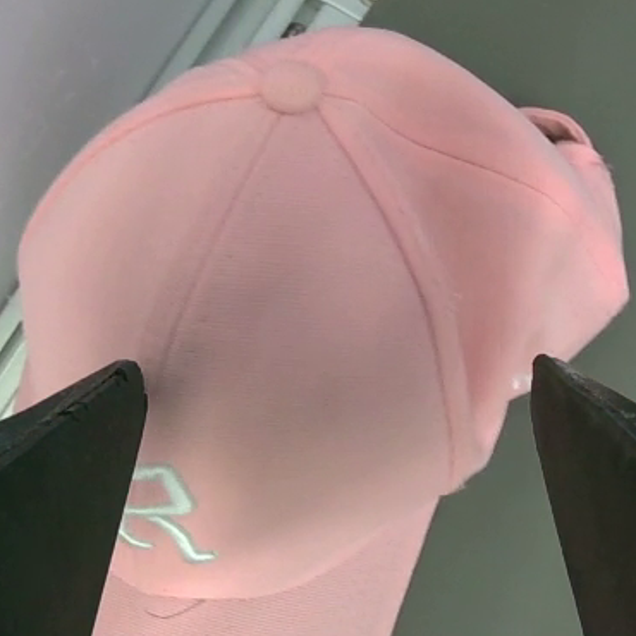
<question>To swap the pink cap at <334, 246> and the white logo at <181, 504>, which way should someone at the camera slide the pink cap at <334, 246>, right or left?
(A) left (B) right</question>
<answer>A</answer>
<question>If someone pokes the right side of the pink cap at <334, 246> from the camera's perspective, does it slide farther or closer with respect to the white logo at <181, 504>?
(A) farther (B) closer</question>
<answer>B</answer>
